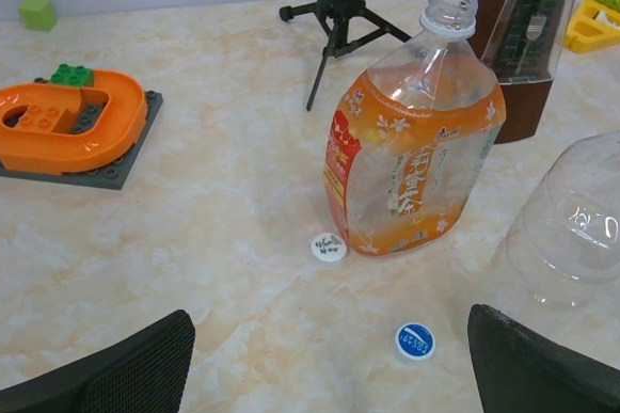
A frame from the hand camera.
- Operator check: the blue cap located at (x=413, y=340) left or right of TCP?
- Right.
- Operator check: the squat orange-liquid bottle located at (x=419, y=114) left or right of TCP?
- Right.
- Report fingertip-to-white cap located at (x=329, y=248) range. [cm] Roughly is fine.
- 22 centimetres.
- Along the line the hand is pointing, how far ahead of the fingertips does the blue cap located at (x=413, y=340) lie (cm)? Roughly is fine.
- 8 centimetres.
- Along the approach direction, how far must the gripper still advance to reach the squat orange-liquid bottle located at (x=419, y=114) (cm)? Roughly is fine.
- 16 centimetres.
